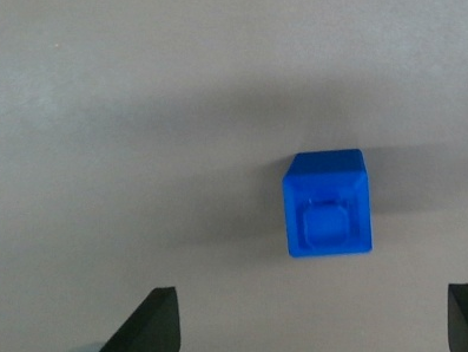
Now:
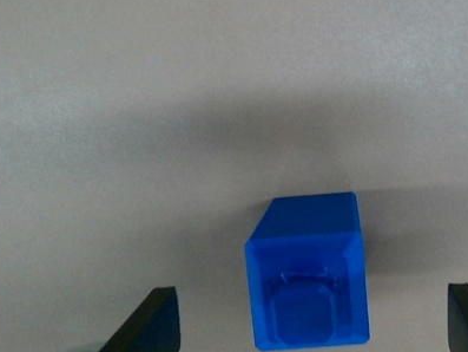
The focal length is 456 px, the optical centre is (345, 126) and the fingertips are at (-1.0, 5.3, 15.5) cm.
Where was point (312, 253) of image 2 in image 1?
[331, 186]
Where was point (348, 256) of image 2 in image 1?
[357, 188]
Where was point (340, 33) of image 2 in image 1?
[350, 24]
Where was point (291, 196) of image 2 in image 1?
[311, 152]
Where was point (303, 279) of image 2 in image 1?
[325, 203]
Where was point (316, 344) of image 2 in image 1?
[334, 250]
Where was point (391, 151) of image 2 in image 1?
[390, 117]
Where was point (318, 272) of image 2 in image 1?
[336, 198]
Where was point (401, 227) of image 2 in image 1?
[396, 177]
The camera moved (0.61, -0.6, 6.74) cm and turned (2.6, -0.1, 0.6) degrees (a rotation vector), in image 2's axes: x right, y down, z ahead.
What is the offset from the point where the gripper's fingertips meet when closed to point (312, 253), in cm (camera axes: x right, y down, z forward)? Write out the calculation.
Same point in image 1: (331, 186)
Lens distortion: small
With the camera's turn undone = (331, 186) rotated by (-2.6, 0.1, -0.6) degrees = (332, 207)
Parallax in y = 207 - 253 = -46 px
Pixels from centre = 207 - 126 = 81 px
Depth = (focal length · move down - pixels from centre · move ahead) / parallax = (456 · (-0.6) - 81 · 6.74) / (-46) = (-273.6 - 545.94) / (-46) = -819.54 / (-46) = 17.8 cm
Right of the camera = (x - centre x) · depth / focal length = (312 - 345) · 17.8 / 456 = -1.3 cm
Down from the camera = (y - centre y) · depth / focal length = (253 - 126) · 17.8 / 456 = 5.0 cm
Offset = (right, down, depth) - fingertips = (-1.3, 5.0, 17.8) - (-1.0, 5.3, 15.5) = (-0.3, -0.3, 2.3) cm
Between the fingers? no
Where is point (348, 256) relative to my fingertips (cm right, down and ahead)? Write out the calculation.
Same point in image 1: (357, 188)
Lens distortion: small
With the camera's turn undone = (357, 188) rotated by (-2.6, 0.1, -0.6) degrees = (359, 209)
Parallax in y = 209 - 256 = -47 px
Pixels from centre = 209 - 126 = 83 px
Depth = (focal length · move down - pixels from centre · move ahead) / parallax = (456 · (-0.6) - 83 · 6.74) / (-47) = (-273.6 - 559.42) / (-47) = -833.02 / (-47) = 17.7 cm
Right of the camera = (x - centre x) · depth / focal length = (348 - 345) · 17.7 / 456 = 0.1 cm
Down from the camera = (y - centre y) · depth / focal length = (256 - 126) · 17.7 / 456 = 5.0 cm
Offset = (right, down, depth) - fingertips = (0.1, 5.0, 17.7) - (-1.0, 5.3, 15.5) = (1.1, -0.3, 2.2) cm
Between the fingers? no
